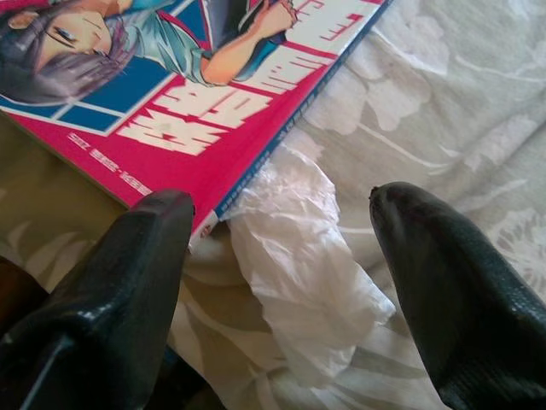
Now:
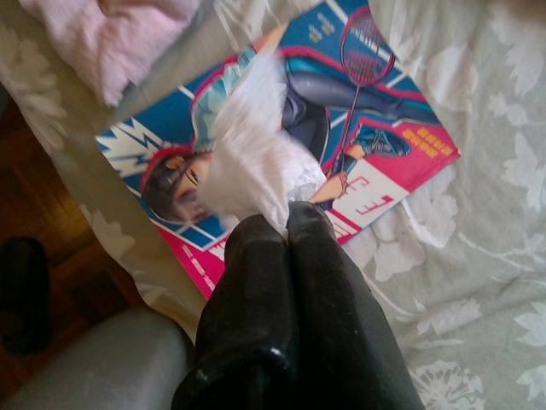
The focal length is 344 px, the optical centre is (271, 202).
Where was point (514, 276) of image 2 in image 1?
[541, 90]
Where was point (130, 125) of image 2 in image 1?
out of view
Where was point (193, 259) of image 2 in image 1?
[92, 151]
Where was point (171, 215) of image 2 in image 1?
[38, 95]
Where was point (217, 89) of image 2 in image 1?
out of view
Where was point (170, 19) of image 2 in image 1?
out of view
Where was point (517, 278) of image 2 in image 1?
[544, 91]
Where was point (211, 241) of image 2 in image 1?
[117, 119]
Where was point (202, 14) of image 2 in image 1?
out of view
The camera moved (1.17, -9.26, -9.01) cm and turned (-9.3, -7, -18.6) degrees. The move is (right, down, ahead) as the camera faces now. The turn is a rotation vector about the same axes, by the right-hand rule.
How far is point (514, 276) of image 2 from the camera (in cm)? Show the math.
Match in image 1: (541, 90)
Lens distortion: small
Corrected for the turn = (541, 90) rotated by (9.3, 7, 18.6) degrees = (670, 126)
Shift in x = 670 - 514 = 156 px
Pixels from centre = 670 - 271 = 399 px
Depth = (focal length * move right - pixels from centre * move ahead) / shift = (344 * 1.17 - 399 * (-9.01)) / 156 = (402.48 - (-3594.99)) / 156 = 3997.47 / 156 = 25.6 cm
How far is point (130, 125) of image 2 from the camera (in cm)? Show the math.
Match in image 1: out of view, so can't triangulate
Depth ≈ 21.0 cm
